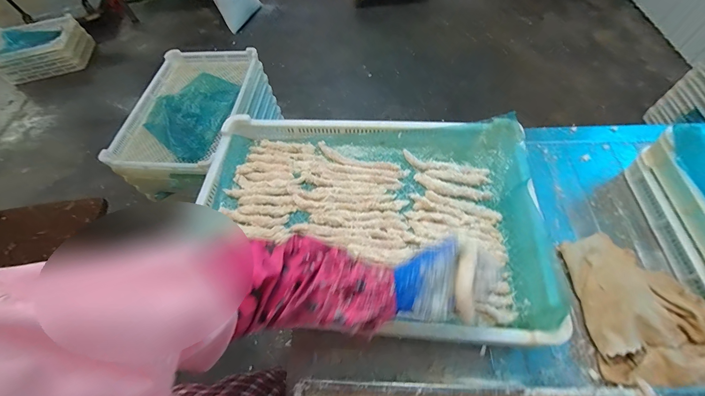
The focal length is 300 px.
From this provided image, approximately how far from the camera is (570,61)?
7.092 ft

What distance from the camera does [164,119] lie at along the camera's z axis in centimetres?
116.0

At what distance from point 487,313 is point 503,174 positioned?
0.255m

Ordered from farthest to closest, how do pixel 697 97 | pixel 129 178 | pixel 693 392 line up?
1. pixel 697 97
2. pixel 129 178
3. pixel 693 392

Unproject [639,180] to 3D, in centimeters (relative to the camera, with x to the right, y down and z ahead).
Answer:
(58.3, -3.5, 61.8)

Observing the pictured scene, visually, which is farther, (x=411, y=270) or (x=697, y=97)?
(x=697, y=97)

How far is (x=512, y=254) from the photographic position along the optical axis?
49.8 centimetres

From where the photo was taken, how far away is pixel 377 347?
51.1 cm

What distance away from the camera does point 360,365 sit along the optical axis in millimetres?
495

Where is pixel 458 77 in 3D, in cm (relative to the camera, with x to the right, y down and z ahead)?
(74.1, -84.6, 213.2)

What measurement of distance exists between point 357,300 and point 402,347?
244mm

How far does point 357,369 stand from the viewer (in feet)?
1.618

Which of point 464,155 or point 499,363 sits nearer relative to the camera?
point 499,363

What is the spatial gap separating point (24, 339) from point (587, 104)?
8.325ft

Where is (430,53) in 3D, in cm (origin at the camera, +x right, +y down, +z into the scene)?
(57.0, -105.6, 222.0)

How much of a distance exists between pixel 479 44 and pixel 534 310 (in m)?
2.329

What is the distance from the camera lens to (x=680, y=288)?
49.4 cm

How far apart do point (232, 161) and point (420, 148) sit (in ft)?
1.279

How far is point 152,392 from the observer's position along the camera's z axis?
209mm

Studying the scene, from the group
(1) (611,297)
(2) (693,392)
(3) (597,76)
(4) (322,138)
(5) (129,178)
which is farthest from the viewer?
(3) (597,76)

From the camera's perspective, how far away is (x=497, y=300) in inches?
17.98

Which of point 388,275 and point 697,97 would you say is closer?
point 388,275

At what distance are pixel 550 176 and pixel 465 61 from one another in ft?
5.946
